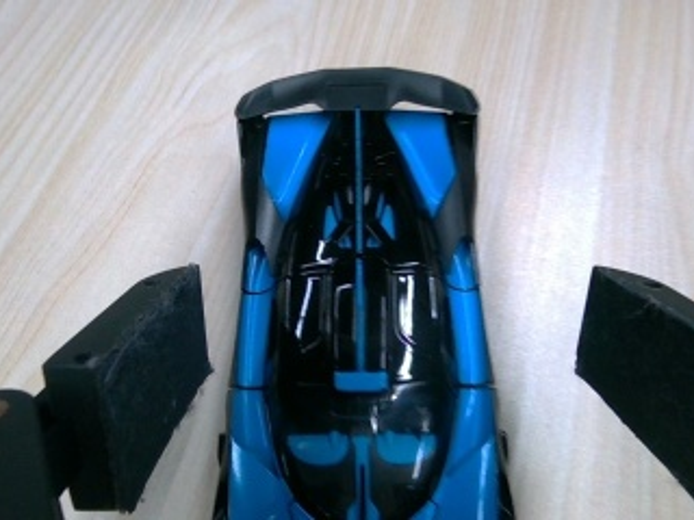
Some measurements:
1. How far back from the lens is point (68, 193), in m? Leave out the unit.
0.163
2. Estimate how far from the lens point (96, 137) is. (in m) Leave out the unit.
0.172
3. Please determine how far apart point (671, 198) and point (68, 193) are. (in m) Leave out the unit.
0.204
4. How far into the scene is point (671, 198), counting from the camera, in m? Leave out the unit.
0.154
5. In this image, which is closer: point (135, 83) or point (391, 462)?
point (391, 462)
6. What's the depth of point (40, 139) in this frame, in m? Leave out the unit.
0.172
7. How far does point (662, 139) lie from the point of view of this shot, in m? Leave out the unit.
0.163
